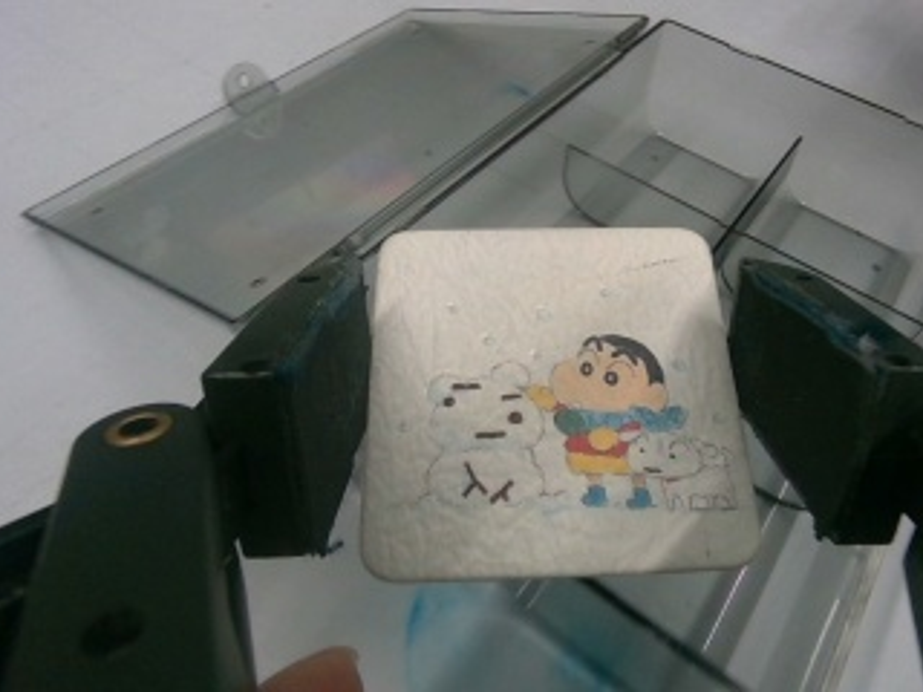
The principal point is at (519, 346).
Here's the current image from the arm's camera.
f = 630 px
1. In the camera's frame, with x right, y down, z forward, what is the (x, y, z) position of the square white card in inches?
(0.1, 0.5, 3.4)
